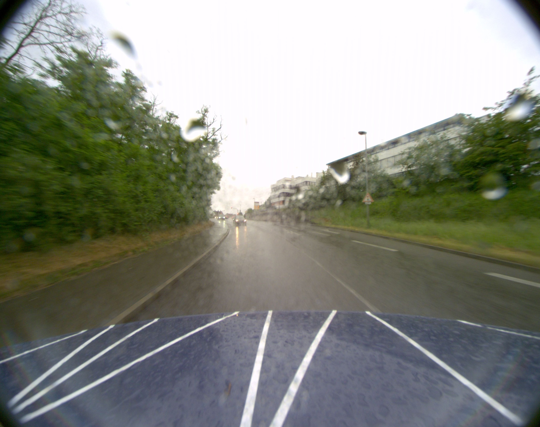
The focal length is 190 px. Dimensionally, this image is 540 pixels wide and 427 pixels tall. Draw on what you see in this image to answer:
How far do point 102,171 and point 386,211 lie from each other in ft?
66.9

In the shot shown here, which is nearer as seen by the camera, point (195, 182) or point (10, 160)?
point (10, 160)

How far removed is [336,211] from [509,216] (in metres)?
15.4

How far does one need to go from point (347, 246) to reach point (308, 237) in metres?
4.17

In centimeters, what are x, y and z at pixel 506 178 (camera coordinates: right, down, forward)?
(1763, -281, 1421)

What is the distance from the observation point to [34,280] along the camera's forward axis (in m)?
3.90

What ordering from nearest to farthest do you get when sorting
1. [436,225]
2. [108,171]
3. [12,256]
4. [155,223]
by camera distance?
[12,256] < [108,171] < [155,223] < [436,225]

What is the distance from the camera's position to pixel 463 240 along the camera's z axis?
24.6 ft

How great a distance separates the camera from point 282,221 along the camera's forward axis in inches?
1527

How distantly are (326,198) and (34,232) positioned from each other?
30700mm

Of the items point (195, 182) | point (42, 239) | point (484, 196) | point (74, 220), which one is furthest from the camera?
point (195, 182)

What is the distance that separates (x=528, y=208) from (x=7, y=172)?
18.6 meters

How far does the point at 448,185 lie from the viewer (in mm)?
15855

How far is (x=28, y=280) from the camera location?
386cm

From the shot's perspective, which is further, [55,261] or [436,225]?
[436,225]

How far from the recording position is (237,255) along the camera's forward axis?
7.86 meters

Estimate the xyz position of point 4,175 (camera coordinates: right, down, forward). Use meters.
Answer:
(-5.40, -0.81, 3.85)

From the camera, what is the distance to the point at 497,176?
47.7 feet

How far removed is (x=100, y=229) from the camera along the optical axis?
19.7 ft

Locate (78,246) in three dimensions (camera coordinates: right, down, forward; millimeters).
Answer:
(-5677, 904, 5574)

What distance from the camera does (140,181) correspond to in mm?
9409

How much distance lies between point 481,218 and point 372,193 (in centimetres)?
1168

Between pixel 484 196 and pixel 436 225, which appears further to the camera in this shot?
pixel 484 196
